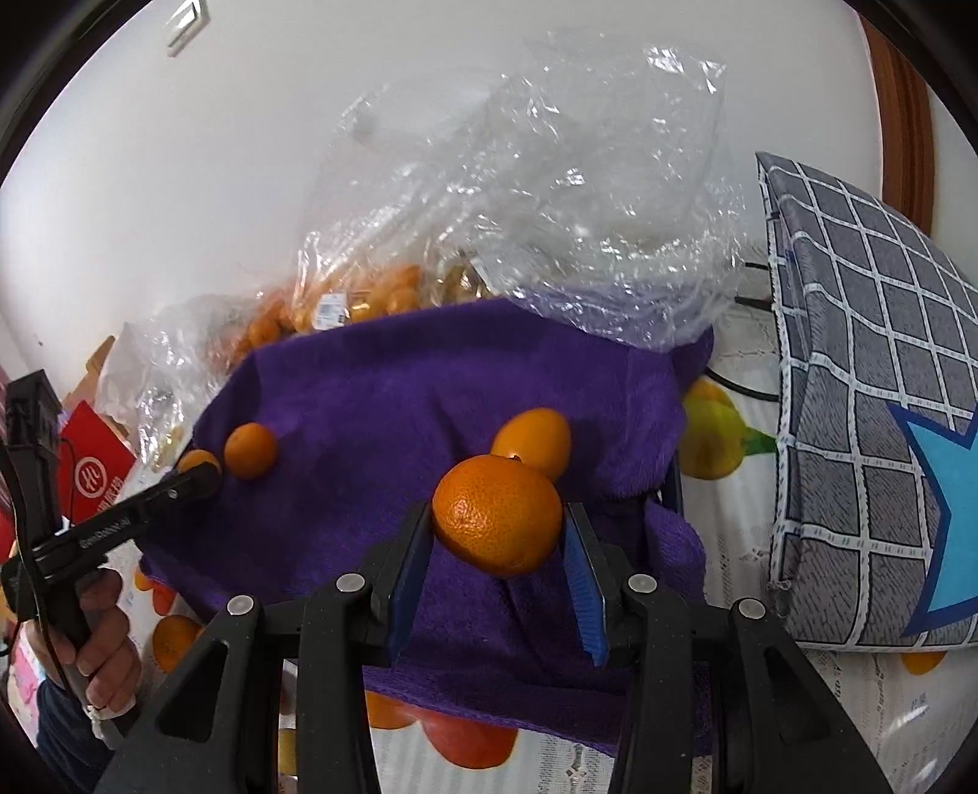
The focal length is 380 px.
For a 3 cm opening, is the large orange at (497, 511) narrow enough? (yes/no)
no

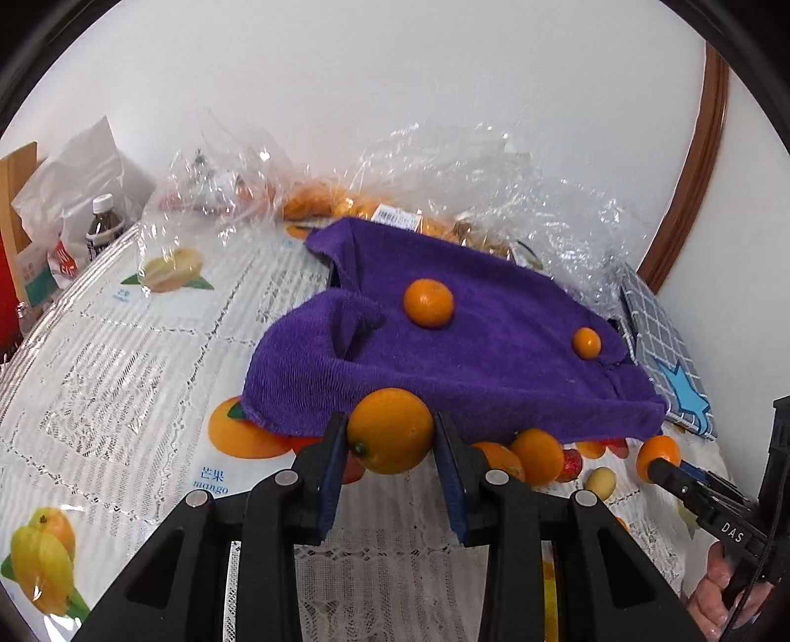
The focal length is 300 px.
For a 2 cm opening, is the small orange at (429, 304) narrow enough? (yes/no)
no

